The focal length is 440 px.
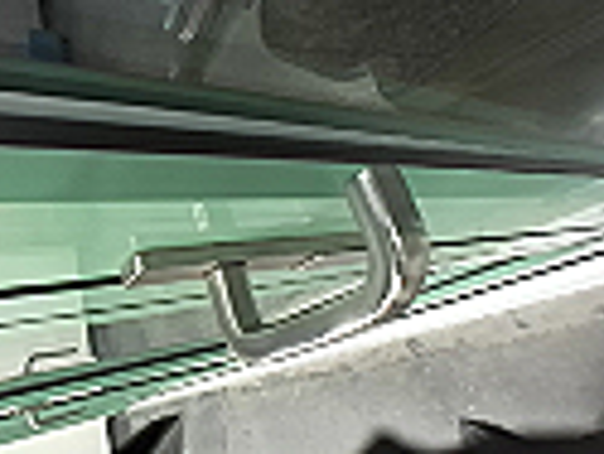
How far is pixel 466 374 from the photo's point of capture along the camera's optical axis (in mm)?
1297

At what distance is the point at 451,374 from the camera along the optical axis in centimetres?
132.9

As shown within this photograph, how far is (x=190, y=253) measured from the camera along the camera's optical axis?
23.7 cm

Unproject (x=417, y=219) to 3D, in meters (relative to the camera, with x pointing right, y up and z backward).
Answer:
(0.052, 0.003, -0.205)

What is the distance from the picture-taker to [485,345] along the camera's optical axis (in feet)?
4.114

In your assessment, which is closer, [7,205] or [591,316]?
[7,205]

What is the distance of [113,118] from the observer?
0.499 ft

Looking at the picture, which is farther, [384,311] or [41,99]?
[384,311]

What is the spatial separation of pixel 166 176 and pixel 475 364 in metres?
1.288

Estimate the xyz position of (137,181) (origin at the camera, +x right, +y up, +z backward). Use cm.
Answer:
(-6.7, 1.9, -17.2)

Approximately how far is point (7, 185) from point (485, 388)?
4.426 ft

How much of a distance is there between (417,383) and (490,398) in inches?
8.84

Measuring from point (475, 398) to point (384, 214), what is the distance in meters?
1.256

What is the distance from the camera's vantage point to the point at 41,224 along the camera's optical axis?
168 mm

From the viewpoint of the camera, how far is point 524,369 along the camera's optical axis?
1.181 metres

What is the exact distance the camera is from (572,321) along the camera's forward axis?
1075 millimetres

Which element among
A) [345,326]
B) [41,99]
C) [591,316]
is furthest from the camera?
[591,316]

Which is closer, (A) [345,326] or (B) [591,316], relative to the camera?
(A) [345,326]

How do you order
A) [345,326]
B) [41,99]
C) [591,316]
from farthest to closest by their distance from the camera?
[591,316] → [345,326] → [41,99]

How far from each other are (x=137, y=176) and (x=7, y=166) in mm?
45

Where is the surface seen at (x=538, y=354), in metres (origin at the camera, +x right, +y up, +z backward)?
(0.588, -0.321, -1.154)

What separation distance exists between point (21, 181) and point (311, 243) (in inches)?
7.69

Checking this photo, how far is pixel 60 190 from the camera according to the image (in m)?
0.158
